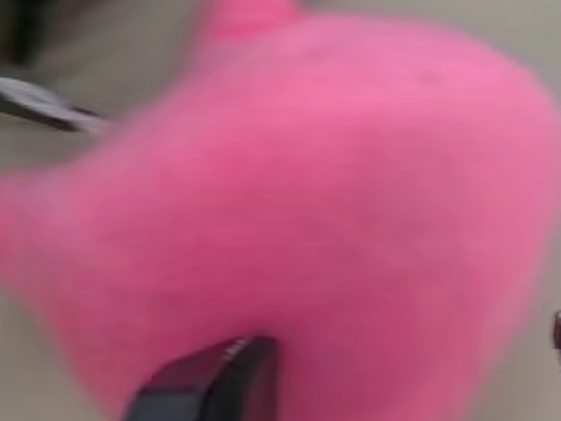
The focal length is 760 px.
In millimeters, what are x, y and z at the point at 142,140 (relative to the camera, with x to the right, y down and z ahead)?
(-18, -9, 102)

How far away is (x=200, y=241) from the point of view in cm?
9.7

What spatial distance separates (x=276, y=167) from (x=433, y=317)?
0.099 feet

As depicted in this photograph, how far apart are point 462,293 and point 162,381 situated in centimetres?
5.0

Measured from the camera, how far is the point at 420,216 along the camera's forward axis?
0.10 meters

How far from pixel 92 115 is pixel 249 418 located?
94 millimetres

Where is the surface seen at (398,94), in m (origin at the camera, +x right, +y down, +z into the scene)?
(0.016, -0.015, 0.102)

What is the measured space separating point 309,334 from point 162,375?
2.7 centimetres

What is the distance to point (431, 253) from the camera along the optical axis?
0.10m

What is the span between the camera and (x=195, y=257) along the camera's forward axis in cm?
9.7

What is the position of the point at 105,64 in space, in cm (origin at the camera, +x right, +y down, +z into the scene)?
(-3.5, -2.9, 16.2)

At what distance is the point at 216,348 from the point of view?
82mm

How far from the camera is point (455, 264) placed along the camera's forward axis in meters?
0.10

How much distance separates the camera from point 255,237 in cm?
9.7

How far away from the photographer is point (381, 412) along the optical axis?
0.10m

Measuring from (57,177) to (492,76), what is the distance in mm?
63

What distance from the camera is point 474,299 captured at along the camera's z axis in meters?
0.11

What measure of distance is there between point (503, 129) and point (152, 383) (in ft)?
0.21
